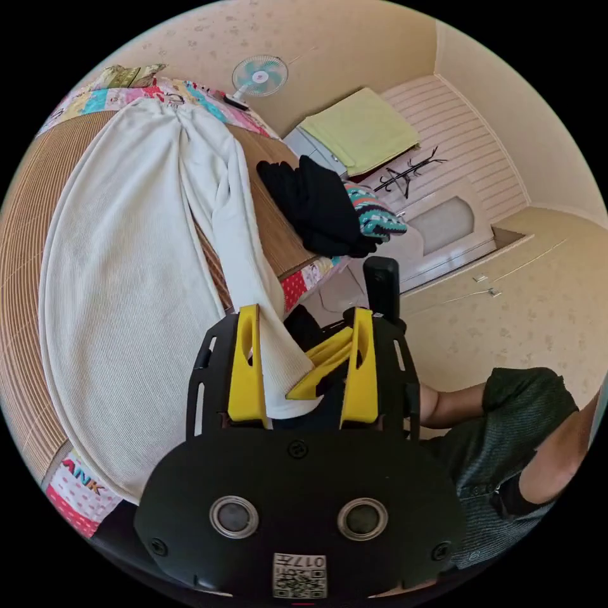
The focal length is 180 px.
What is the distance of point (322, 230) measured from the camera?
542mm

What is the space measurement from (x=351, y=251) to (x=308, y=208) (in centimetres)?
24.5

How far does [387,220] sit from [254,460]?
2.510 feet

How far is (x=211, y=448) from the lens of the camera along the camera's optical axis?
43 millimetres

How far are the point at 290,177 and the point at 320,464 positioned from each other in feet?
2.255

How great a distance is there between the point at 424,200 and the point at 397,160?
23.98 inches

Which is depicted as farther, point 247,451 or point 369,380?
point 369,380

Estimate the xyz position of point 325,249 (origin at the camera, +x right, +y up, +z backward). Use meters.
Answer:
(0.058, 0.203, -0.585)

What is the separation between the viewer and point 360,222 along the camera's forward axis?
59.8cm

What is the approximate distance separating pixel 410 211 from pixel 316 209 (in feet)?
6.940

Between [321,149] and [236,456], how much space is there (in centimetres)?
226.5

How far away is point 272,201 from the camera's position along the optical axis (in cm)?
53.5

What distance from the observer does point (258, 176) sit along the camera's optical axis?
1.745ft

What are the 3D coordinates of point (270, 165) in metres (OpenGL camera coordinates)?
(-0.134, 0.518, -0.516)

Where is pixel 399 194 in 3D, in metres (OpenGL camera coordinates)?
(1.145, 1.432, -1.789)

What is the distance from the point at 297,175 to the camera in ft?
1.730

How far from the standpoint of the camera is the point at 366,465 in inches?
1.61

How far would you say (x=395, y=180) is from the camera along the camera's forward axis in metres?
1.701

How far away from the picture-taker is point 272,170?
0.514m

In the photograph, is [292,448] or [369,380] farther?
[369,380]
